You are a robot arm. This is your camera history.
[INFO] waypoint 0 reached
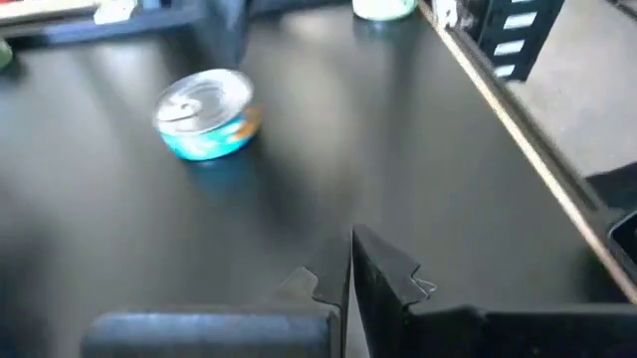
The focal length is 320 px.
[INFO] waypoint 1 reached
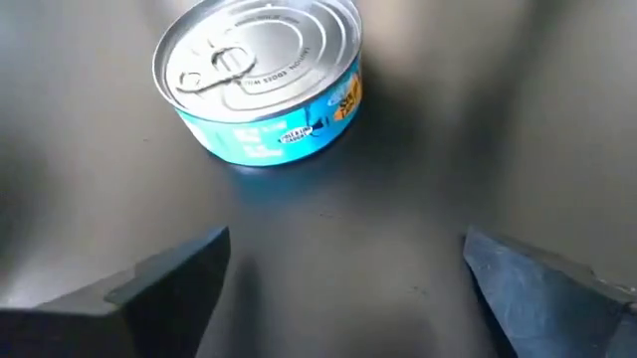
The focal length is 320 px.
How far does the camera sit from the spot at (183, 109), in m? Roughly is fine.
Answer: About 0.11 metres.
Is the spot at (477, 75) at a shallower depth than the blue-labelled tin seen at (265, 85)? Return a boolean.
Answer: False
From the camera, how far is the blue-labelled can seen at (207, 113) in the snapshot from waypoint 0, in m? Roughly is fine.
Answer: 0.26 metres.
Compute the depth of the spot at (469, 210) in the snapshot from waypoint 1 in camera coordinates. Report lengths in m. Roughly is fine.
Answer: Looks like 0.11 metres.
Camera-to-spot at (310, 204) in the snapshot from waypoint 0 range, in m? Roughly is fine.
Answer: About 0.24 metres from the camera.
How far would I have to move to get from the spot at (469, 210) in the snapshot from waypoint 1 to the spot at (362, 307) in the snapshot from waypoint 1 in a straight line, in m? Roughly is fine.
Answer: Estimated: 0.05 metres.
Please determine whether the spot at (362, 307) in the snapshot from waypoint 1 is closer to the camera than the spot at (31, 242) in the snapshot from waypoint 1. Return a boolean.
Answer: True
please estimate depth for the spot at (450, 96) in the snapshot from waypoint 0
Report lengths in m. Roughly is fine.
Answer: Roughly 0.29 metres from the viewpoint.
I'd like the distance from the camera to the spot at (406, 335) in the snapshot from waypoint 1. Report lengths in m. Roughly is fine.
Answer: The camera is 0.09 metres from the spot at (406, 335) in the snapshot from waypoint 1.
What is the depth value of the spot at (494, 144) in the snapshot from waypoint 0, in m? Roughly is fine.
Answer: I'd estimate 0.25 metres.
